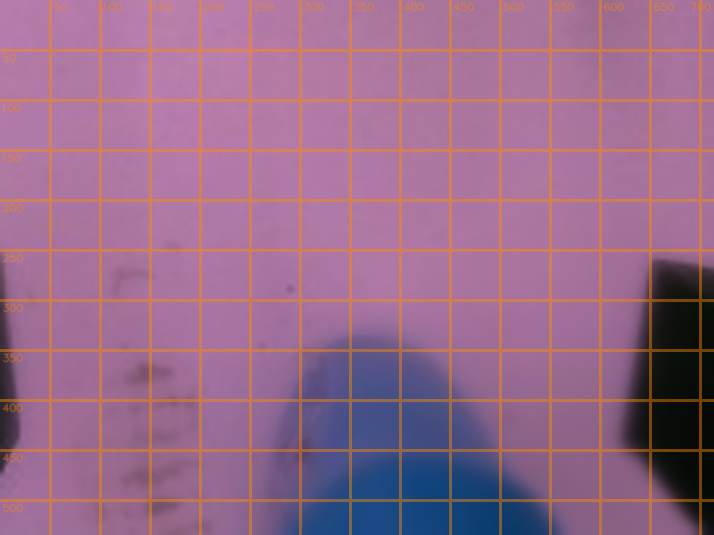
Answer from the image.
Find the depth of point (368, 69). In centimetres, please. Maybe 28.5cm.
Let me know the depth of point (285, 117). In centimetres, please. Looks like 28.4cm.
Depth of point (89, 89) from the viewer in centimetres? Roughly 28.1cm.
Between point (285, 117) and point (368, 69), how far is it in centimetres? ~3.1cm
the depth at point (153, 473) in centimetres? 28.5cm, roughly.
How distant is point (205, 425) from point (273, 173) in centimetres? I get 8.7cm.
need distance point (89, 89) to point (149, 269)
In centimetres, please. Just about 6.3cm.
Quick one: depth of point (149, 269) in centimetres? Maybe 28.3cm.
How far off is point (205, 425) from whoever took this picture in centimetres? It's about 28.5cm away.
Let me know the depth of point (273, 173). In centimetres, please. Looks like 28.4cm.
